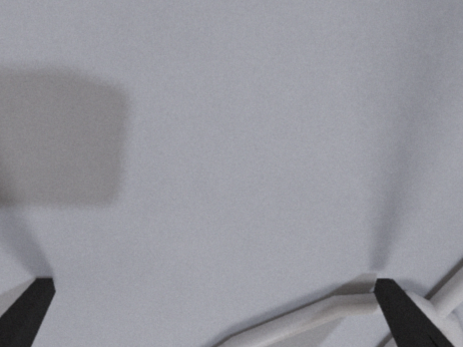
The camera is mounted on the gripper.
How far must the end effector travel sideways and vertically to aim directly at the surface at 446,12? 4.4 cm right and 6.1 cm up in the gripper's frame.
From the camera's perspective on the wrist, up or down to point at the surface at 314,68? Up, as the camera sees it.
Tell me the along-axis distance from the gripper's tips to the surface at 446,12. 0.6 cm in the pointing direction.
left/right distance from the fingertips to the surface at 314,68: 2.0 cm right.
